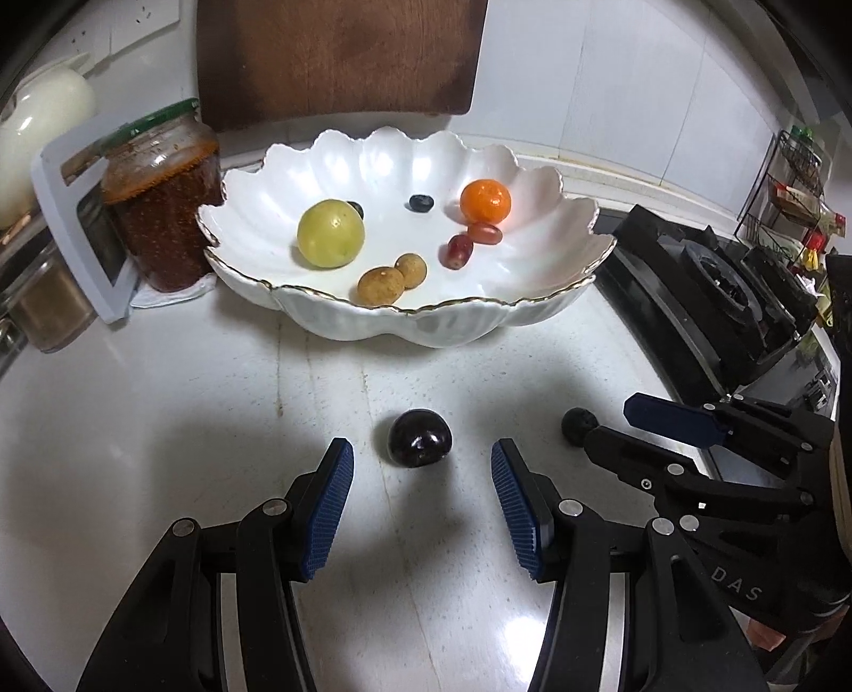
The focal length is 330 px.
Prompt: Pretend the robot grabs the dull dark blueberry and brings it to the dark glossy plum. Does the gripper carry it left or right in the frame?
Response: left

Prompt: Going by the photo, to move the white scalloped bowl seen at (x=341, y=319) to where the dull dark blueberry is, would you go right or left?
Response: right

Prompt: Is the dark glossy plum narrow enough to fit between fingers that open to 51 mm?
Response: yes

Prompt: Along the horizontal axis of the image, is the green fruit seen at (x=330, y=241) left or right of the dull dark blueberry?
Response: left

